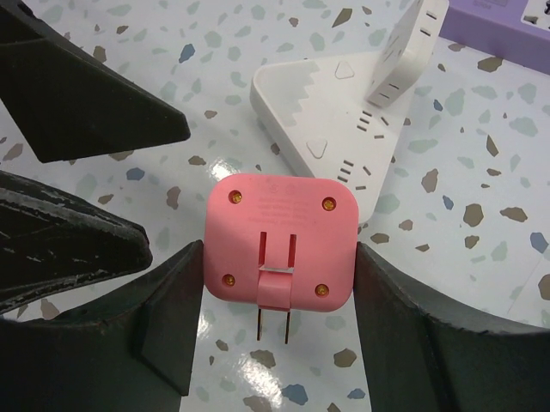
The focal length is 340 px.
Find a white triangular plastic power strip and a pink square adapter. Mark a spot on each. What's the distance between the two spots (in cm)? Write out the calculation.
White triangular plastic power strip: pixel (333, 112), depth ≈ 24.1 cm
Pink square adapter: pixel (281, 232), depth ≈ 14.0 cm
Offset in the image plane ≈ 8.8 cm
Depth offset = 24.1 - 14.0 = 10.1 cm
Total distance = √(offset in the image plane² + depth offset²) = √(8.8² + 10.1²) = 13.4 cm
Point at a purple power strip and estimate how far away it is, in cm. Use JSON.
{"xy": [490, 26], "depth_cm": 26.8}
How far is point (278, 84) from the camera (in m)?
0.241
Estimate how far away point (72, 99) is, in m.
0.147
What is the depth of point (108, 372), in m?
0.064
